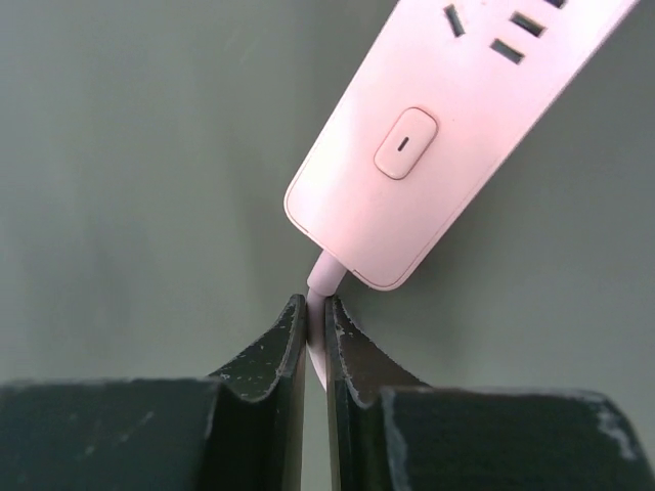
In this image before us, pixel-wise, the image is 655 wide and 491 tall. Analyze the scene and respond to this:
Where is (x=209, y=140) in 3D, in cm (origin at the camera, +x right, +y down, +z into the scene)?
(-4.8, -4.4, 16.3)

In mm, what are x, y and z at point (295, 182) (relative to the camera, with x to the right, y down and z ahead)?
(-10, -20, 120)

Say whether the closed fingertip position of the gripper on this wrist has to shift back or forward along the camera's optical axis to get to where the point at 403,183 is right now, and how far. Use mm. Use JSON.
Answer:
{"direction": "back", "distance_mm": 42}

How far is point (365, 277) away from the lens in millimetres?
117

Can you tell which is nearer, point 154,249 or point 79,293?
point 154,249

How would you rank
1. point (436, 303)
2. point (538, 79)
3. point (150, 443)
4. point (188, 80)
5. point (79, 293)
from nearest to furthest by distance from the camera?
point (150, 443) < point (538, 79) < point (436, 303) < point (188, 80) < point (79, 293)

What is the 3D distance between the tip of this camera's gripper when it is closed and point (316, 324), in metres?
0.012

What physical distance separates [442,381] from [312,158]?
0.092m

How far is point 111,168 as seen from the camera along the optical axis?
0.188 meters

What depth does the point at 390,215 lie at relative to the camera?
11.0 cm

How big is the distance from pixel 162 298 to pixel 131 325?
0.029 meters

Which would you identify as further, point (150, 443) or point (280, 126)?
point (280, 126)

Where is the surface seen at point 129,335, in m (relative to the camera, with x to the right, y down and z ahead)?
(-0.103, 0.045, 0.206)

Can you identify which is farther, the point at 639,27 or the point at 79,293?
the point at 79,293

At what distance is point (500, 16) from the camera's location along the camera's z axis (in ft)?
0.305

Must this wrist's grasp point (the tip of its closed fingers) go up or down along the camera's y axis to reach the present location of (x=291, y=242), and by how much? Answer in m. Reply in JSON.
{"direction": "up", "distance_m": 0.022}

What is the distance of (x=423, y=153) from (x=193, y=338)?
0.455 feet

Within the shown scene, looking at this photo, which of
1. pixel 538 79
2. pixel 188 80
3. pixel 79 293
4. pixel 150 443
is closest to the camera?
pixel 150 443

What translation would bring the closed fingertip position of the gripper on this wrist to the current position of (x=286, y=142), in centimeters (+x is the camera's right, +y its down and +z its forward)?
(-1.2, -6.0, 0.0)

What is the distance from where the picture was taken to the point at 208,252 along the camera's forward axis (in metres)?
0.175

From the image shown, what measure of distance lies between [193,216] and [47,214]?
0.333 ft

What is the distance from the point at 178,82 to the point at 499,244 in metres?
0.138

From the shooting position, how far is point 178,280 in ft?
0.607

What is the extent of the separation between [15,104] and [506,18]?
9.21 inches

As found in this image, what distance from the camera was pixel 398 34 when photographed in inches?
3.99

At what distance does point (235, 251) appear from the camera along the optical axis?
6.64 inches

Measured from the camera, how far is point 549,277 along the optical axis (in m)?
0.124
